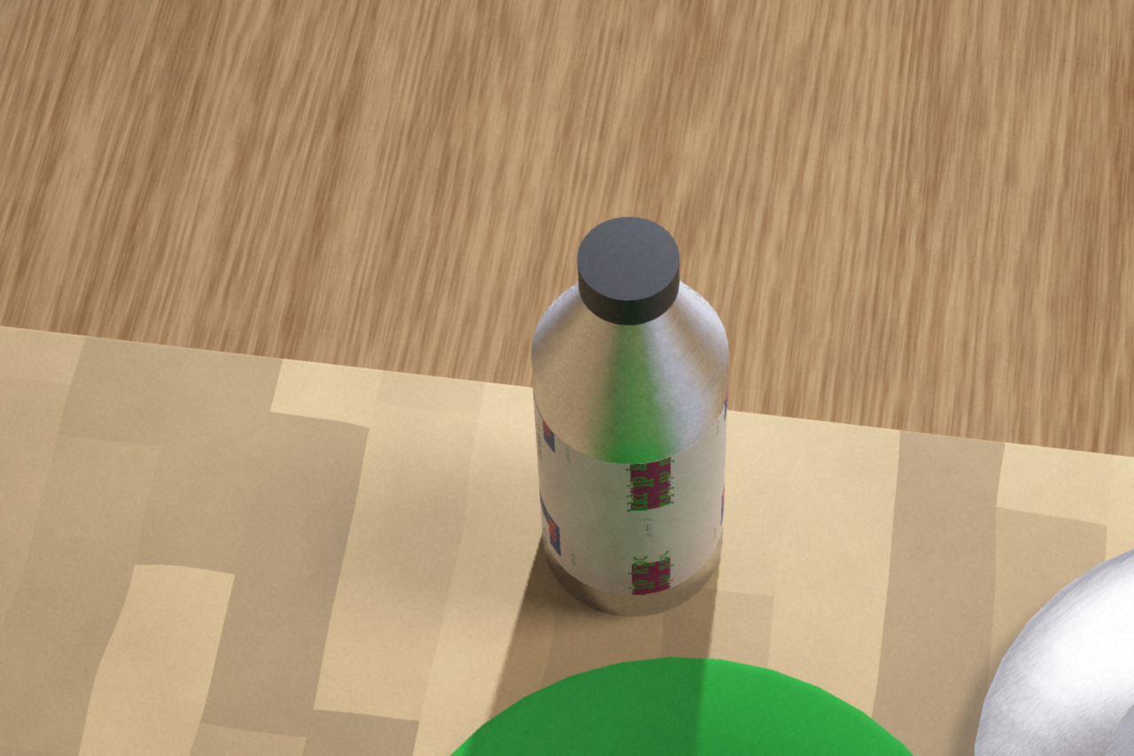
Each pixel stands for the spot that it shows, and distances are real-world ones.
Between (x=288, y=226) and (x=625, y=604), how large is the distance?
1.183 m

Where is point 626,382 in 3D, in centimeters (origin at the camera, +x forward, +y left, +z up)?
(90.8, -1.8, -0.1)

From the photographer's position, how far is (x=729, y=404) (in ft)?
6.770

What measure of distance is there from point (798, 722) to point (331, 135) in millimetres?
1282

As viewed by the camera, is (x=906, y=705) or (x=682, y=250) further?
(x=682, y=250)

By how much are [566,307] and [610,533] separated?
0.088 m

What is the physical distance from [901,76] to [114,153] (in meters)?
0.572

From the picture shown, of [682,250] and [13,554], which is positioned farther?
[682,250]

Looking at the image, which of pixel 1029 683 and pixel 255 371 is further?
pixel 255 371

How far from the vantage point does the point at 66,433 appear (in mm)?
1057

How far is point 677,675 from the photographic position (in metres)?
0.977

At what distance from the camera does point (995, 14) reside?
2242 millimetres

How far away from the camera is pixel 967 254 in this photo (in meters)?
2.126

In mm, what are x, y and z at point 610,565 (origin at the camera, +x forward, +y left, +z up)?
(984, -14, -61)

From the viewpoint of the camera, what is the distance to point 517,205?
84.98 inches

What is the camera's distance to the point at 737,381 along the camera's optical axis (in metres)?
2.073

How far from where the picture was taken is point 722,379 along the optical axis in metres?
0.926

